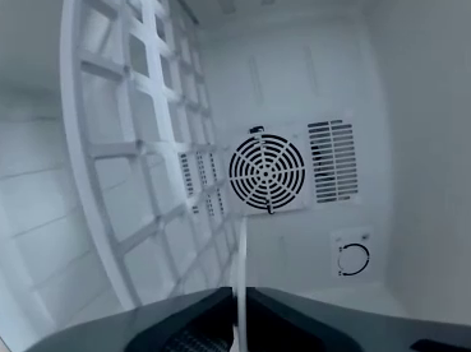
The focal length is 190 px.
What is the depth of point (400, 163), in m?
0.16
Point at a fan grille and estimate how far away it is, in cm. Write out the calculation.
Location: (268, 171)
Edges: (239, 145), (293, 198)
Span in pixels = sqrt((293 - 239)**2 + (198 - 145)**2) = 76 px
Physical span ~ 7.9 cm
Distance = focal length * physical span / span in pixels = 190 * 7.9 / 76 = 19.8 cm
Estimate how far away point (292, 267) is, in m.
0.22
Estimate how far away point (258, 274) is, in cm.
22.6
